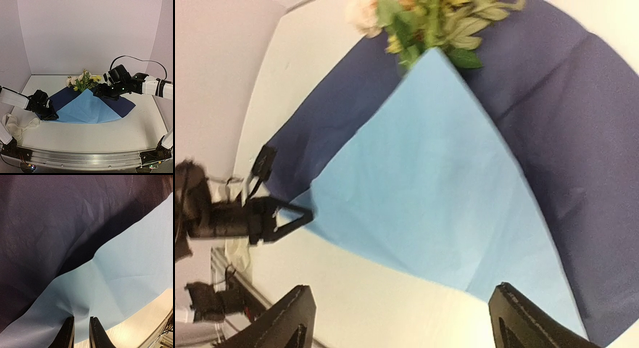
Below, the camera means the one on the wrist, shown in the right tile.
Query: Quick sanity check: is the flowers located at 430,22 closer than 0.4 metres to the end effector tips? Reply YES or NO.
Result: YES
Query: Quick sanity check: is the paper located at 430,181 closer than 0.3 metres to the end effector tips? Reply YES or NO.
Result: YES
